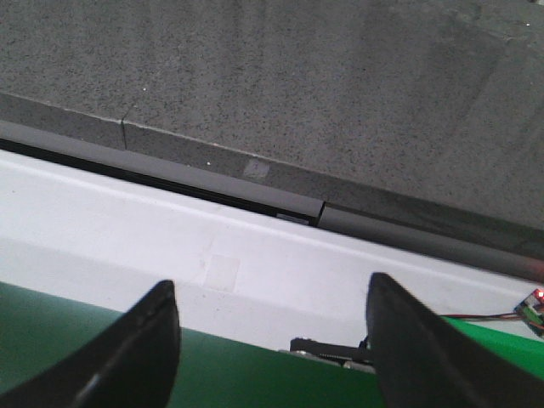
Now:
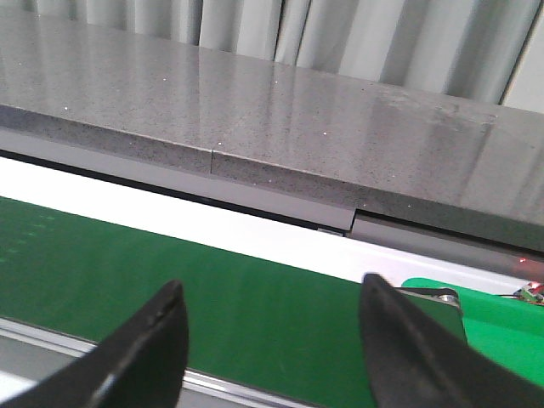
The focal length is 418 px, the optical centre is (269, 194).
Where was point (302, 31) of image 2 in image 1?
out of view
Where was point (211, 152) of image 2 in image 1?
[120, 124]
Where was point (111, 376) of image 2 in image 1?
on the gripper
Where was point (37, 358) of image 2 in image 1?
out of view
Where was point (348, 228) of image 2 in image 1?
[315, 215]
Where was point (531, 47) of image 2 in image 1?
out of view
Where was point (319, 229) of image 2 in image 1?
[278, 216]
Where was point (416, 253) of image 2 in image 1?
[399, 248]
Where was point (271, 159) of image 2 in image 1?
[209, 133]
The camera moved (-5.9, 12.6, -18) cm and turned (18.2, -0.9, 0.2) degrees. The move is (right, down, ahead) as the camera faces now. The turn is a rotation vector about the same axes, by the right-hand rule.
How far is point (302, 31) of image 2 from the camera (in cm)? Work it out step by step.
In image 1: out of view, so can't triangulate
Estimated depth ≈ 108.9 cm
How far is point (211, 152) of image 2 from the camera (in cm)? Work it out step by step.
In image 1: (120, 124)
Lens distortion: small
With the camera's turn undone = (120, 124) rotated by (-18.2, 0.9, -0.2) degrees = (128, 258)
Parallax in y = 258 - 152 = 106 px
Pixels from centre = 258 - 194 = 64 px
Depth = (focal length · move down - pixels from centre · move ahead) / parallax = (418 · 12.6 - 64 · (-18)) / 106 = (5266.8 - (-1152)) / 106 = 6418.8 / 106 = 60.6 cm
